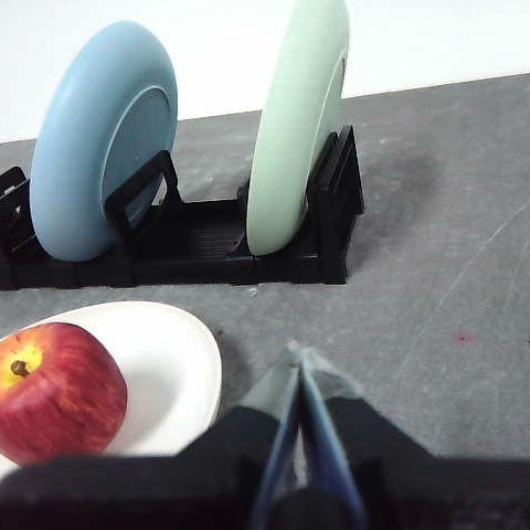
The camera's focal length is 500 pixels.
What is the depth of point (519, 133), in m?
0.525
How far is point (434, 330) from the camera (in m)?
0.306
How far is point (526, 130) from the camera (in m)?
0.525
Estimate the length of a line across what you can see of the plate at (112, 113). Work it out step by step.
Physical size ≈ 17.9 cm
Opposite edges: (39, 241), (160, 42)
Size in the image = √((160 − 39)² + (241 − 42)²) = 233 px
